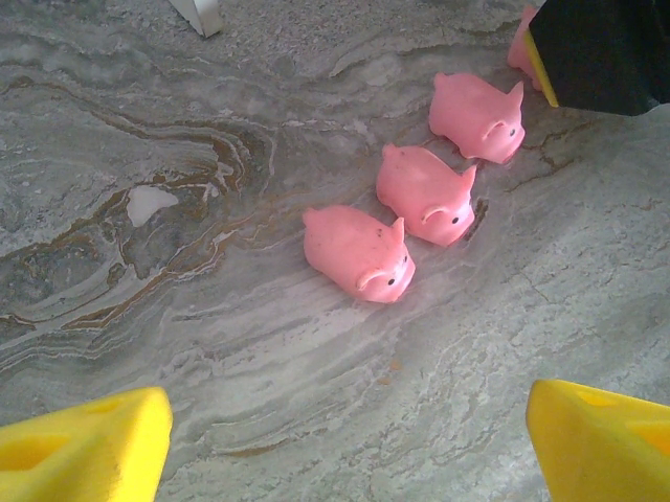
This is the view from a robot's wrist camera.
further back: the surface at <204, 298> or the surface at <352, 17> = surface at <352, 17>
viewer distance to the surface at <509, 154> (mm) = 189
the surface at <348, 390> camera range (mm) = 164
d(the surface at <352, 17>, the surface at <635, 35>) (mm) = 137
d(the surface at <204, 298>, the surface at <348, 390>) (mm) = 70
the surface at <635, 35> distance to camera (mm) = 141
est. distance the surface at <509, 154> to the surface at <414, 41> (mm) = 85
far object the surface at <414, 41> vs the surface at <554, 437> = surface at <414, 41>
